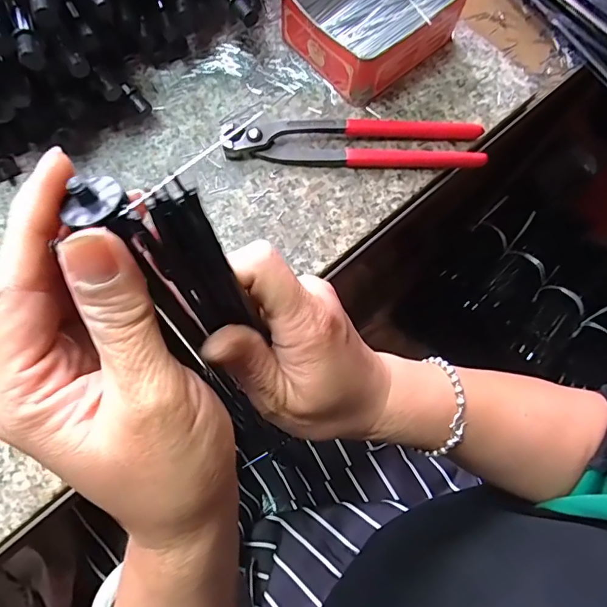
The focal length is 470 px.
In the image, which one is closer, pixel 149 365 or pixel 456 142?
pixel 149 365

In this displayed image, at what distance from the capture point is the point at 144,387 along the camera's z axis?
13.5cm

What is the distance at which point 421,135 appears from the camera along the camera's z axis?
36.5 cm

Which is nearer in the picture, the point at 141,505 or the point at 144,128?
the point at 141,505

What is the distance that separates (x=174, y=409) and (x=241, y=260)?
0.067 metres

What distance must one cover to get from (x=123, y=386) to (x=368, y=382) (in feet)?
0.408

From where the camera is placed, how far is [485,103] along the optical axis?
1.237 ft

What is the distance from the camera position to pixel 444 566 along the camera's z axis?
0.257 meters

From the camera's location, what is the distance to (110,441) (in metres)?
0.137

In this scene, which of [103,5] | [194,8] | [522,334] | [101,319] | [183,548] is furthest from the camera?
[522,334]

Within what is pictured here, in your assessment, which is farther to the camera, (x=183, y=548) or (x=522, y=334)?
(x=522, y=334)

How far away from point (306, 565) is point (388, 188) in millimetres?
305

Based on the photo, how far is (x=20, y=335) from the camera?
0.443 ft

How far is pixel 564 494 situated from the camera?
285 mm

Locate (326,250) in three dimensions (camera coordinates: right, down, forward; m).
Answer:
(0.017, -0.038, 0.340)

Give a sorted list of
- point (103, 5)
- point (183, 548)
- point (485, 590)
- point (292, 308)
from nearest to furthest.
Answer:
point (183, 548) → point (292, 308) → point (485, 590) → point (103, 5)

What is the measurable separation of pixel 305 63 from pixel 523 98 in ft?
0.590

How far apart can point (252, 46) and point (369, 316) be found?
0.809m

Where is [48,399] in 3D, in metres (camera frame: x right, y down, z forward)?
(-0.076, 0.029, 0.139)

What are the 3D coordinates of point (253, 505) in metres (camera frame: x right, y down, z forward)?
(-0.048, 0.192, 0.444)

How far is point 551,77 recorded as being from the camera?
16.44 inches

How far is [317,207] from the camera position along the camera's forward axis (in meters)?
0.349

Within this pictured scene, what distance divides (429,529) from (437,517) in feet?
0.063
